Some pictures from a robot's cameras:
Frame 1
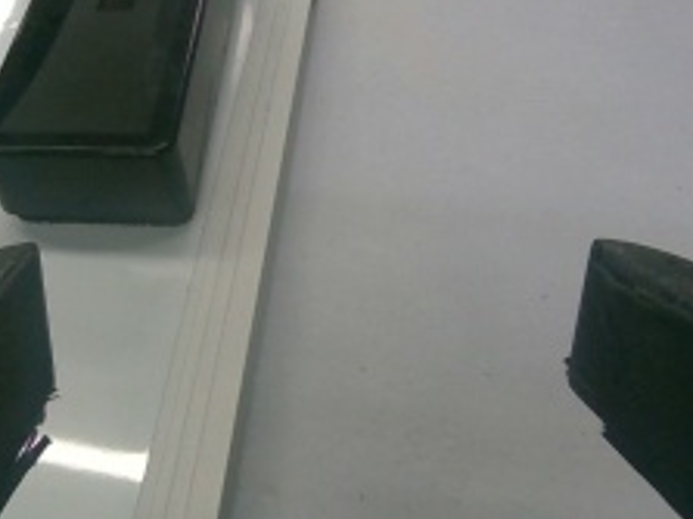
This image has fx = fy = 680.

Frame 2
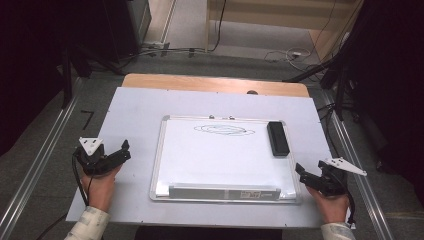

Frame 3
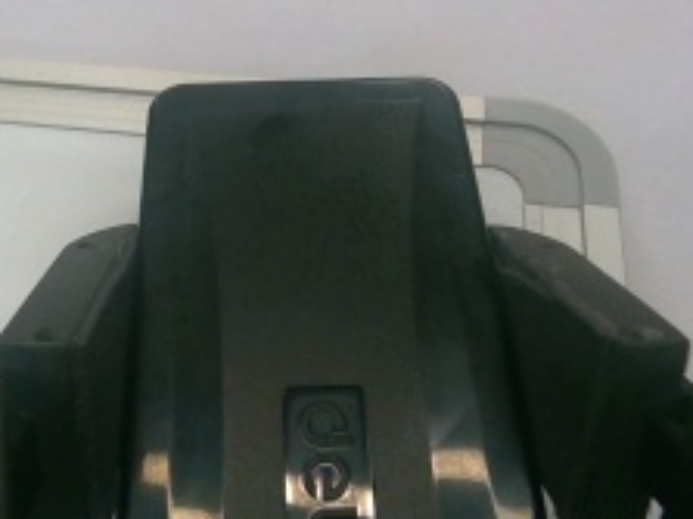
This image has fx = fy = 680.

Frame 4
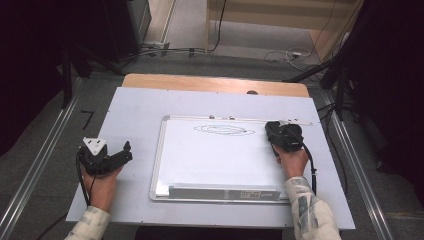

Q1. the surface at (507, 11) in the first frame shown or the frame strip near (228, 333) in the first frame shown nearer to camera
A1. the frame strip near (228, 333) in the first frame shown

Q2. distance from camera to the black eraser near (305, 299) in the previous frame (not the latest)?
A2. 0.085 meters

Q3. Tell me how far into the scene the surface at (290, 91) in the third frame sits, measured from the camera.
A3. 0.103 meters

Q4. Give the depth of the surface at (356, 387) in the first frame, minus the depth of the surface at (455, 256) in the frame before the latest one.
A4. 0.062 meters

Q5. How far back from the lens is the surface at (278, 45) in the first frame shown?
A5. 0.209 meters

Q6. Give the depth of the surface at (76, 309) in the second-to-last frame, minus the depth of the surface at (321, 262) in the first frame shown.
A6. -0.100 meters

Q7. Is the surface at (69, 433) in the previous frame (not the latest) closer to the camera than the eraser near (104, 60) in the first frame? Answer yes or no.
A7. yes

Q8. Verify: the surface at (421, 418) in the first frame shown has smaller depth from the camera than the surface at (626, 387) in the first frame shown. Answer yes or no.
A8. no

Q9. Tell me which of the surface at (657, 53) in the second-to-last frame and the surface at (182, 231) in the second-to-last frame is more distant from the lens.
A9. the surface at (657, 53) in the second-to-last frame

